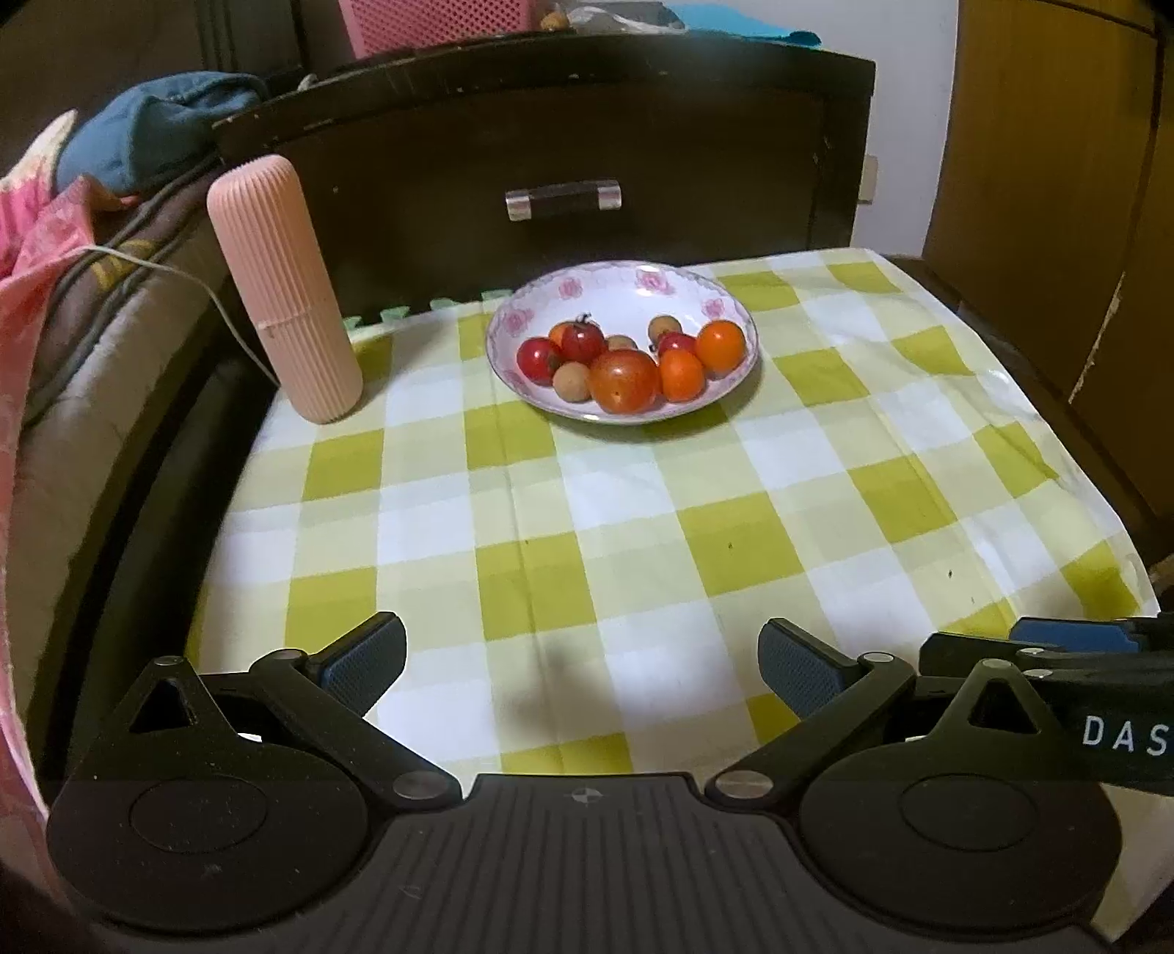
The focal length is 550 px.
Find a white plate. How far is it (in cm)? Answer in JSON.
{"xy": [621, 296], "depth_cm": 41.6}
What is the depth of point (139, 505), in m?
0.25
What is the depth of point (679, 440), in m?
0.34
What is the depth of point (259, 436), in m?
0.36
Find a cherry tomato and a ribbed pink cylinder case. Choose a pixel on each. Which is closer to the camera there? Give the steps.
Cherry tomato: at (625, 379), depth ≈ 31.7 cm
Ribbed pink cylinder case: at (258, 213), depth ≈ 23.7 cm
Compare the depths: 23.7 < 31.7
Closer to the camera: ribbed pink cylinder case
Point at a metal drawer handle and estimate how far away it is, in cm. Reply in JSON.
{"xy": [596, 194], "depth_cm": 38.8}
